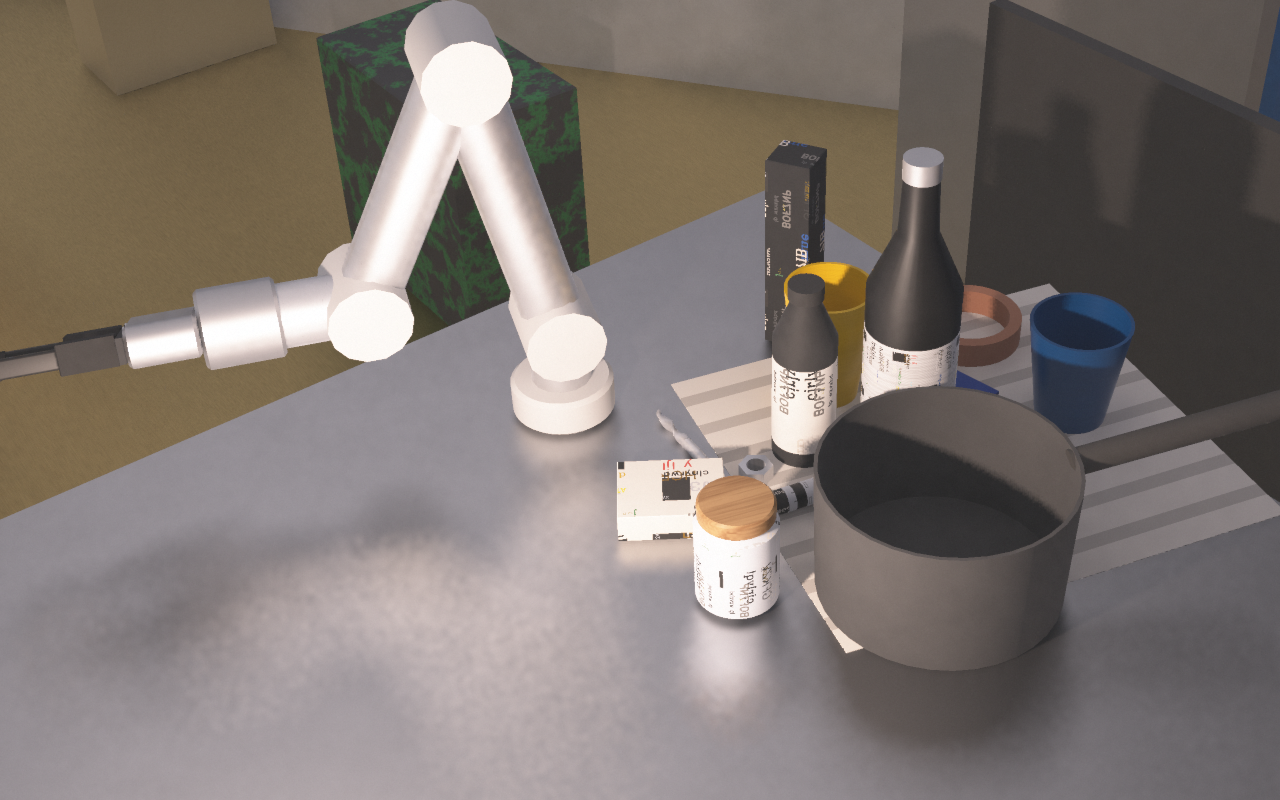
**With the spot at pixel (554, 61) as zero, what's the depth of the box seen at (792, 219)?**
Approx. -2.60m

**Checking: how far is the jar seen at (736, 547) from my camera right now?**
Approx. 1.26m

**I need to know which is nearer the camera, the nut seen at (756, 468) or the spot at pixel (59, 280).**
The nut seen at (756, 468)

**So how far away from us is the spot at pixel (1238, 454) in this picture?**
Approx. 1.85m

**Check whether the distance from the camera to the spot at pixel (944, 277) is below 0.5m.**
Nope

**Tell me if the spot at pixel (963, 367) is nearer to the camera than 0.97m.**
Nope

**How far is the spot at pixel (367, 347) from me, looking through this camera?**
Approx. 1.39m

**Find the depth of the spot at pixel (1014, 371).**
Approx. 1.54m

